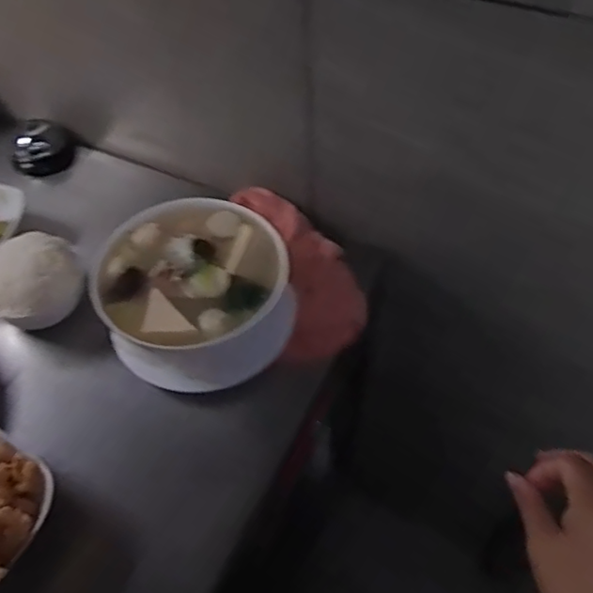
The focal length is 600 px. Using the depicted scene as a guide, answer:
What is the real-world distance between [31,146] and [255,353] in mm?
445

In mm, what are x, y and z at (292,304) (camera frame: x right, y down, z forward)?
(-4, 9, 633)

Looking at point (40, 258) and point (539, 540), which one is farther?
point (40, 258)

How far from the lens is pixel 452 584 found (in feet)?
4.179

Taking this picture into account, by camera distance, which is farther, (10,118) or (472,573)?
(472,573)

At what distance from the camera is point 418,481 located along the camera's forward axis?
0.882 m

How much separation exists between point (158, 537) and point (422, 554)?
2.982 feet

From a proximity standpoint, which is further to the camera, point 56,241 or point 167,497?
point 56,241

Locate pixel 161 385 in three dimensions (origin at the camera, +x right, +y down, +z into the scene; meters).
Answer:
(-0.134, 0.088, 0.594)

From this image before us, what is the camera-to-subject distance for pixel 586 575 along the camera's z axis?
372 mm

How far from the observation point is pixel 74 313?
25.98 inches

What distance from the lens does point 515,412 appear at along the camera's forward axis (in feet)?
2.712

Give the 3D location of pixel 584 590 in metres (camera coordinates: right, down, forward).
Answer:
(0.176, 0.180, 0.369)

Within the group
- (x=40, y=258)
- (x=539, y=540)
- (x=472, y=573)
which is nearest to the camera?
(x=539, y=540)

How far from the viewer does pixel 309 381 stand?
23.95 inches

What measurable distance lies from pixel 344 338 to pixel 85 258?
34.2 centimetres

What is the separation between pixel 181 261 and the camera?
1.943 feet

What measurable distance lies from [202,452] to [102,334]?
7.02 inches

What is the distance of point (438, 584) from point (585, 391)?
70.1 cm

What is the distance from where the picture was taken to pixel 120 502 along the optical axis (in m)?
0.558

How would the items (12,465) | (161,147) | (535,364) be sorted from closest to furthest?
(12,465), (535,364), (161,147)

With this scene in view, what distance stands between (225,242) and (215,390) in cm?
14.9

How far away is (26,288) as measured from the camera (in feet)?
2.027
